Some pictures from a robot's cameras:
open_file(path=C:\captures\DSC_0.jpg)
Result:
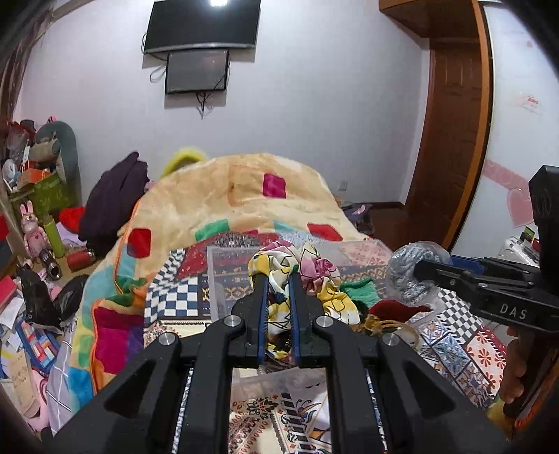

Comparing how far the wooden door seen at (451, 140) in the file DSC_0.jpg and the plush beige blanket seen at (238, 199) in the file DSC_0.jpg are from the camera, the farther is the wooden door.
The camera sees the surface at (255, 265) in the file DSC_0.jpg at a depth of 0.13 m.
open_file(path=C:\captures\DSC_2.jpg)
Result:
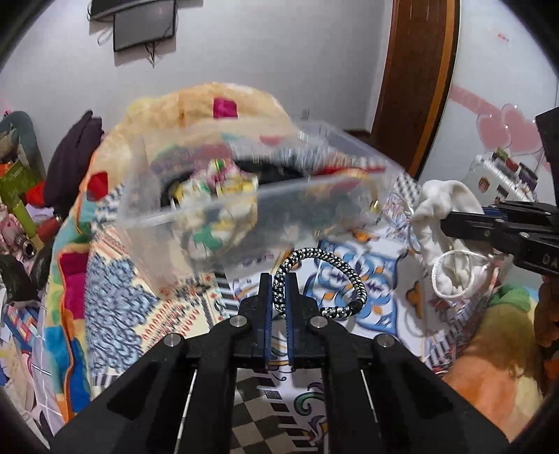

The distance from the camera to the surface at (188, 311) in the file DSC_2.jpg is 0.14 m.
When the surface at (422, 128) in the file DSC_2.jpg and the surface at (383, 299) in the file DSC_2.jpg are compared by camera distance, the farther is the surface at (422, 128) in the file DSC_2.jpg.
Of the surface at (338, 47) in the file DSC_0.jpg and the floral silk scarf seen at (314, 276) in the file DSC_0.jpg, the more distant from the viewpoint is the surface at (338, 47) in the file DSC_0.jpg.
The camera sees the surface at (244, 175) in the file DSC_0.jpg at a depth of 0.69 m.
